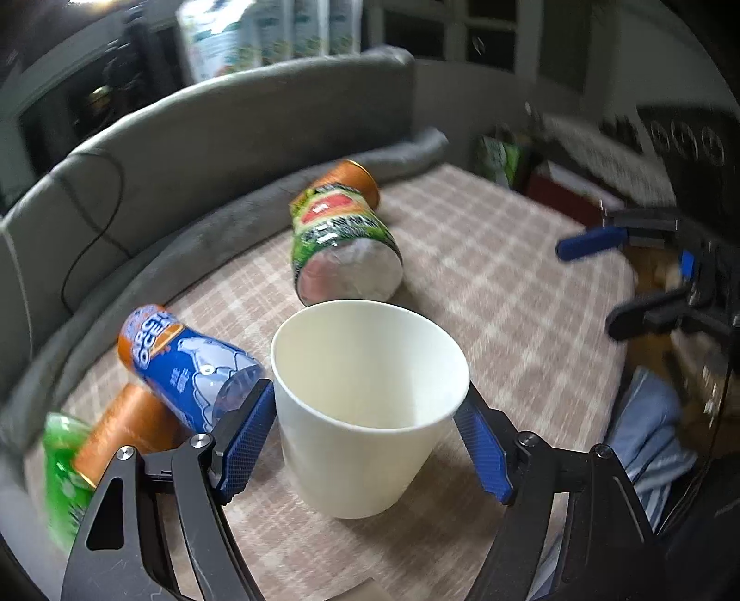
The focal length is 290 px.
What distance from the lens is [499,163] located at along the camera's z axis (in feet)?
2.015

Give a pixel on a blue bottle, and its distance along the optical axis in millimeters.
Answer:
(185,365), 143 millimeters

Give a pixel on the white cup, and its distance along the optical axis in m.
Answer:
(366, 416), 0.142 m

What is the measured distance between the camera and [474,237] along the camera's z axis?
0.309m

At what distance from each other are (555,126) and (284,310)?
1.182 meters

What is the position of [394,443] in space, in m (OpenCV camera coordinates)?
(0.009, 0.040, 0.076)

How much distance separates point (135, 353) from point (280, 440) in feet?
0.407

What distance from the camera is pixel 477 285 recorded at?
260 mm

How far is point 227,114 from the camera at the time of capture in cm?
23.1

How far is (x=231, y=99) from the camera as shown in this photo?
8.76 inches

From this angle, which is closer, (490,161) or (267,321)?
(267,321)

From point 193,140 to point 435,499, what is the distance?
38.1cm

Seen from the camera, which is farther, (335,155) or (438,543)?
(335,155)

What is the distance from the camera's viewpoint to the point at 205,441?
0.069m

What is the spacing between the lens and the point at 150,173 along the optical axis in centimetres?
20.7

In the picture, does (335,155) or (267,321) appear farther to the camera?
(335,155)

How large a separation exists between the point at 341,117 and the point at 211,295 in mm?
293

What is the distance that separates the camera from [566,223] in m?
0.336

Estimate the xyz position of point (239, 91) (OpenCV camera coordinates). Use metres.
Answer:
(-0.138, -0.235, 0.222)
